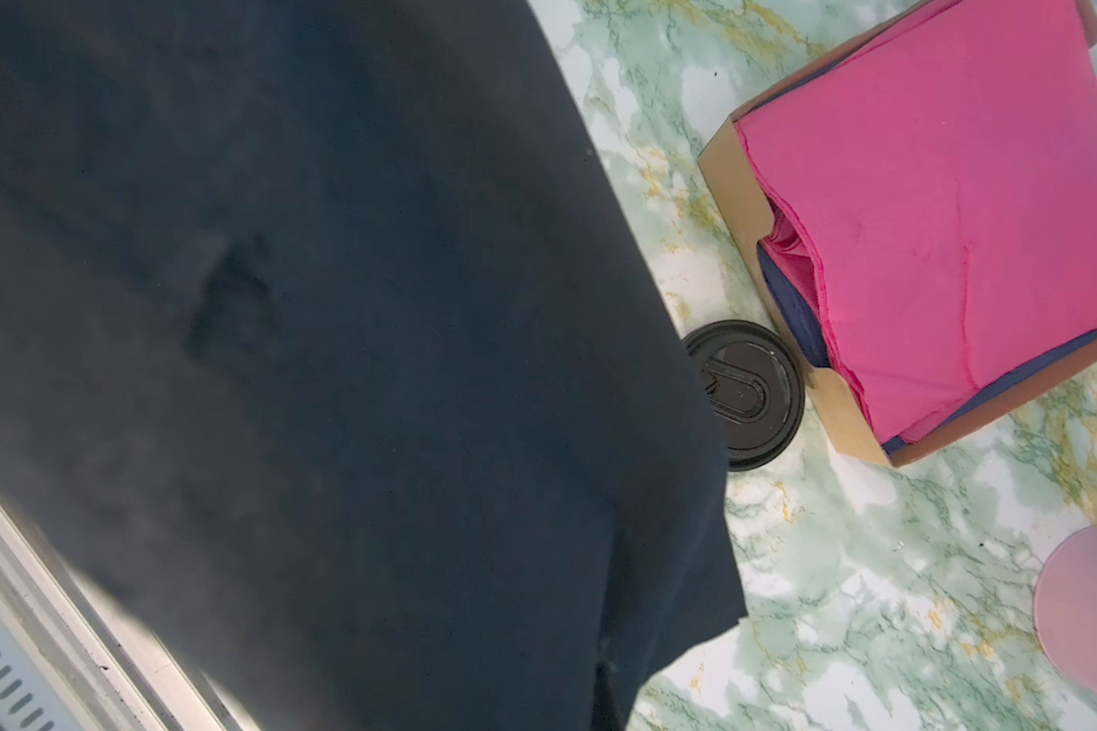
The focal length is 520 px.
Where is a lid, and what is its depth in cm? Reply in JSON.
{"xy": [749, 394], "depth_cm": 32.2}
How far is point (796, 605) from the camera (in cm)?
35.0
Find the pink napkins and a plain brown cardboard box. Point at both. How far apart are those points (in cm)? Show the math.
Pink napkins: pixel (943, 197), depth ≈ 29.4 cm
Plain brown cardboard box: pixel (855, 427), depth ≈ 31.6 cm
Gap in the image plane ≈ 12.8 cm
Depth gap = 31.6 - 29.4 = 2.2 cm
Total distance = √(gap in the image plane² + depth gap²) = √(12.8² + 2.2²) = 13.0 cm
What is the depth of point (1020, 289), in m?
0.306
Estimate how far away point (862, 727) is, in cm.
35.5
